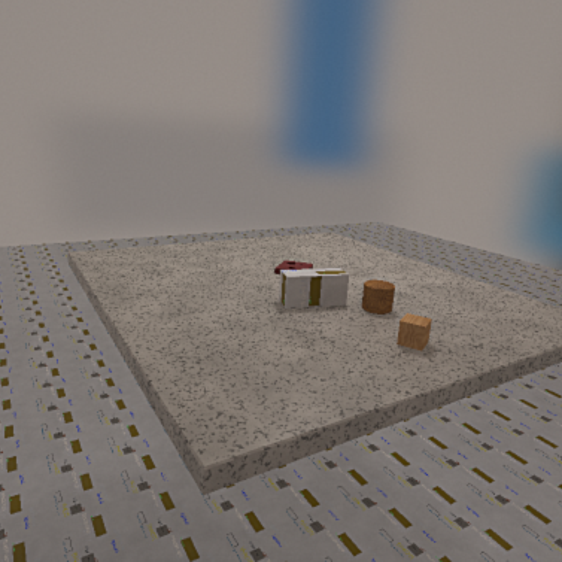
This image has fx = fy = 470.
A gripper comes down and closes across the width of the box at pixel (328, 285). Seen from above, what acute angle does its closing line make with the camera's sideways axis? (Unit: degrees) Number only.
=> 73
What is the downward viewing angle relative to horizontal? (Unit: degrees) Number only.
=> 18
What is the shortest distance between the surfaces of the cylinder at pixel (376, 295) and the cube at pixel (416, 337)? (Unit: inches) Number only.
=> 3
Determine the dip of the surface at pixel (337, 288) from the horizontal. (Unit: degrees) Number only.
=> 90
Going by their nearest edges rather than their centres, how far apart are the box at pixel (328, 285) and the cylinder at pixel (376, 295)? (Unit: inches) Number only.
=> 1
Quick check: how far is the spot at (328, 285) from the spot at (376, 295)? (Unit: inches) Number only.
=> 3
